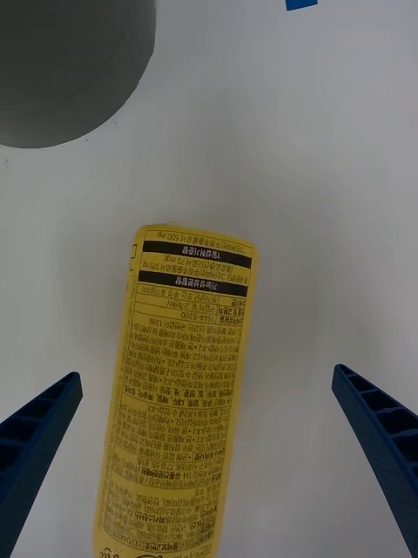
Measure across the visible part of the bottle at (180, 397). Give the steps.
Physical span ≈ 5.9 cm
Opposite edges: (113, 388), (238, 406)
Apparent span = sqrt((238 - 113)^2 + (406 - 388)^2) = 126 px
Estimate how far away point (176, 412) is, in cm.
14.2
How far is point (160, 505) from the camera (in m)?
0.141
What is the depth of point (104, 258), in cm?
21.4
